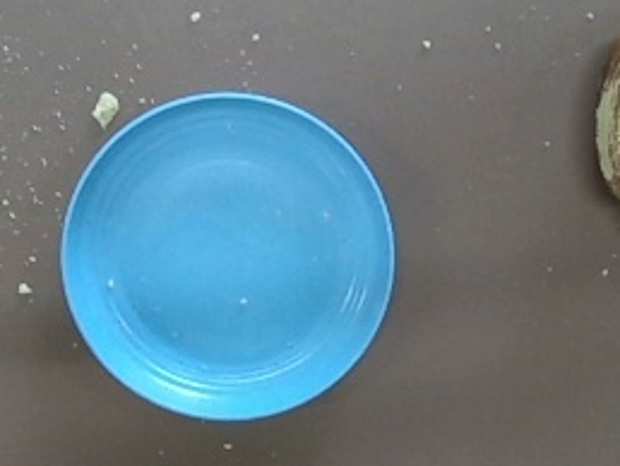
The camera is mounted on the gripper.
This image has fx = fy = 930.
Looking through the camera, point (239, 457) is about sixty centimetres away.
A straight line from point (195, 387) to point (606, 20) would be thirty-three centimetres long.
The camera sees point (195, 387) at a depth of fifty-eight centimetres.
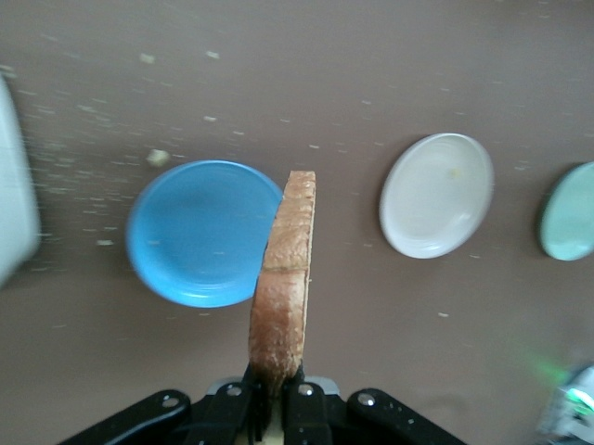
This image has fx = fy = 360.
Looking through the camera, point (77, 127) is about thirty-eight centimetres away.
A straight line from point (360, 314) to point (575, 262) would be fifty-two centimetres long.
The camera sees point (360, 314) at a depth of sixty-one centimetres.
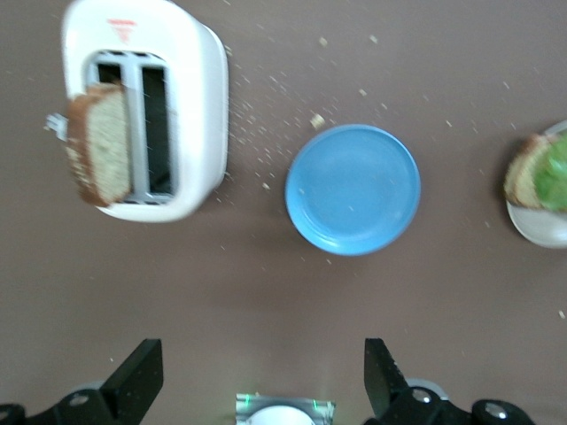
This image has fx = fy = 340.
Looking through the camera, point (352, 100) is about forty-nine centimetres away.
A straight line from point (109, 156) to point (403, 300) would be fifty-one centimetres long.
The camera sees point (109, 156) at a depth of thirty-two centimetres.
